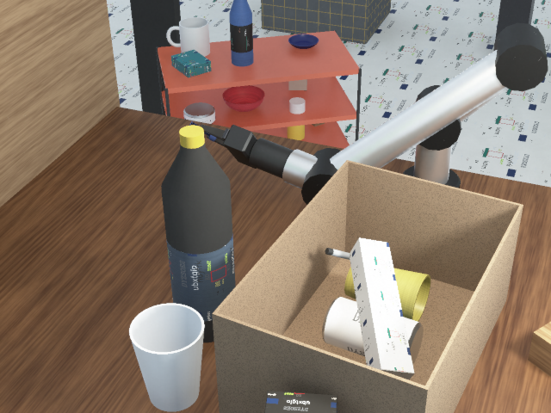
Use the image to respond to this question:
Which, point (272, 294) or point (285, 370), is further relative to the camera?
point (272, 294)

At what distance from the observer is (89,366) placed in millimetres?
1165

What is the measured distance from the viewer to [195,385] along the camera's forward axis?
3.565 ft

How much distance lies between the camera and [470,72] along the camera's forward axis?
4.359 ft

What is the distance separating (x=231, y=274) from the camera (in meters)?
1.164

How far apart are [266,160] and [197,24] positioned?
3.479ft

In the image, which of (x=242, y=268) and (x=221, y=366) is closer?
(x=221, y=366)

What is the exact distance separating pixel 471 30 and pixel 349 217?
10.379 ft

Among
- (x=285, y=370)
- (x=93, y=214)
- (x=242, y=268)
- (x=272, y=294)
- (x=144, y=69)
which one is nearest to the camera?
(x=285, y=370)

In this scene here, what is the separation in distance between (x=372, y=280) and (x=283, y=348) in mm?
219

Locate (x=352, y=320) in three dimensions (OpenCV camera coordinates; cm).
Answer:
(10.1, 15.0, 113.8)

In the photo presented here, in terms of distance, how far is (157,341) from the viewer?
1112mm

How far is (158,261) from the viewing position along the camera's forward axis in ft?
4.438

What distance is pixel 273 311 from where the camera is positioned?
115.1 centimetres

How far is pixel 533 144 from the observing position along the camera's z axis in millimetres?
3320

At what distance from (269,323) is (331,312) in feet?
0.274

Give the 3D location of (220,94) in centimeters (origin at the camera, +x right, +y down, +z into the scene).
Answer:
(-15.7, -32.3, 248.4)
